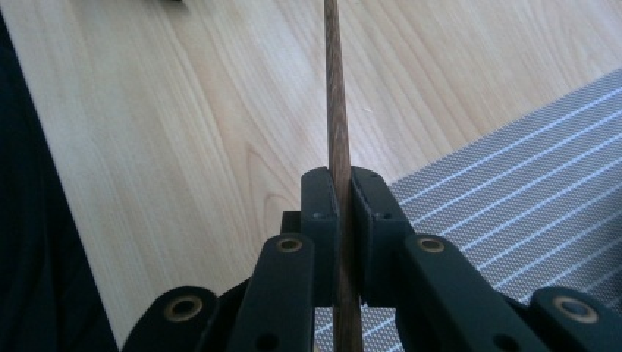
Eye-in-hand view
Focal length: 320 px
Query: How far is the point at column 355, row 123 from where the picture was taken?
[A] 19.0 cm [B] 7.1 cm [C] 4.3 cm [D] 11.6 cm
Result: A
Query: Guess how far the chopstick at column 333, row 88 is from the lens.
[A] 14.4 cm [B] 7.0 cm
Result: A
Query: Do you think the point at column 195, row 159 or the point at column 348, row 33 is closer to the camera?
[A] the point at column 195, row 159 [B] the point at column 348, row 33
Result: A
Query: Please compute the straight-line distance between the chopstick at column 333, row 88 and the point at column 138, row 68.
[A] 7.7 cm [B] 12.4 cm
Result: B
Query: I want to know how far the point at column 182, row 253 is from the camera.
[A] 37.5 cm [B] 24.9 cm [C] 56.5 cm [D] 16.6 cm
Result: D
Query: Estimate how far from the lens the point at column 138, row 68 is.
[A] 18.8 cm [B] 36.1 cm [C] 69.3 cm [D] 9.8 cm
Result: A
